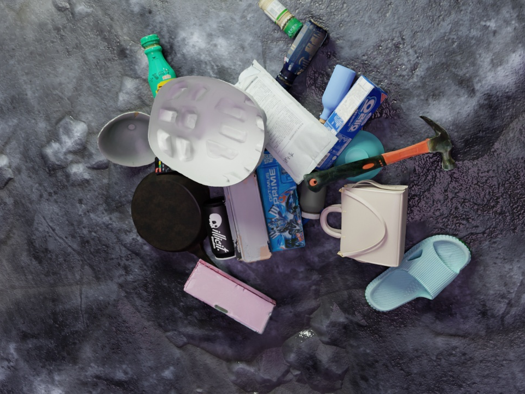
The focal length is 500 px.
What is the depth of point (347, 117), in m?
1.09
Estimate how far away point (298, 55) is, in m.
1.09
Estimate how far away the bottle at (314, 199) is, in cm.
118.7
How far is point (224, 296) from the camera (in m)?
1.23
